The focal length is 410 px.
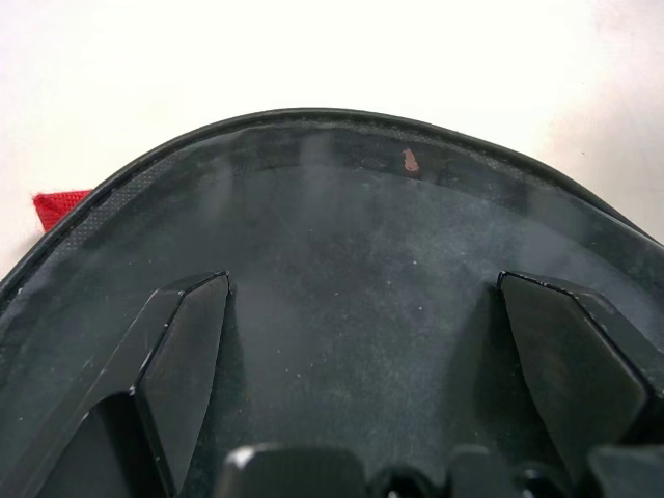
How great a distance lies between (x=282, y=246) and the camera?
11.0 cm

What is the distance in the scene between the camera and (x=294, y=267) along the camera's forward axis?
108 millimetres

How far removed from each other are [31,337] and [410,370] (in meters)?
0.087

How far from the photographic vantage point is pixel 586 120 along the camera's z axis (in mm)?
148

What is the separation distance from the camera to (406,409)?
3.70 inches

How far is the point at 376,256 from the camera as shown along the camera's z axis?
11.0 centimetres

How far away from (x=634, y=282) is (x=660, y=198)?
52 millimetres

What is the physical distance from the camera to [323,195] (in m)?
0.116

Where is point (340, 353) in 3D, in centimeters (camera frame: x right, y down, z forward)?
(0.2, 2.4, 9.8)

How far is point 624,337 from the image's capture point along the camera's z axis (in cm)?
6.6

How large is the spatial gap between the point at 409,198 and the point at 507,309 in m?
0.040

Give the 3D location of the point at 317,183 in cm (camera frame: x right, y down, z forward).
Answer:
(-0.4, -2.0, 11.7)

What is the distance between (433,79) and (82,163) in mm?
122

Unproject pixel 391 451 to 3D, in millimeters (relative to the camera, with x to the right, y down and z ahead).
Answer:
(13, 45, 91)

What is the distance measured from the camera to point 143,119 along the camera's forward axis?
0.438 feet

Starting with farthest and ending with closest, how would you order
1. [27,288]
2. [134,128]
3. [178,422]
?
[134,128]
[27,288]
[178,422]

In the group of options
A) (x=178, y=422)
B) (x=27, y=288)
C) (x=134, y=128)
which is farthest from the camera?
(x=134, y=128)

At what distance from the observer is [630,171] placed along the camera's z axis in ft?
0.467

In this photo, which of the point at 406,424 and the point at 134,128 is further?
the point at 134,128

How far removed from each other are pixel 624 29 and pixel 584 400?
0.539 feet

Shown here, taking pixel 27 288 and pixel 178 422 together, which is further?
pixel 27 288

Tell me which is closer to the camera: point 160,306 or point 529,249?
point 160,306

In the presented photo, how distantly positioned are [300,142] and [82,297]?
0.070m
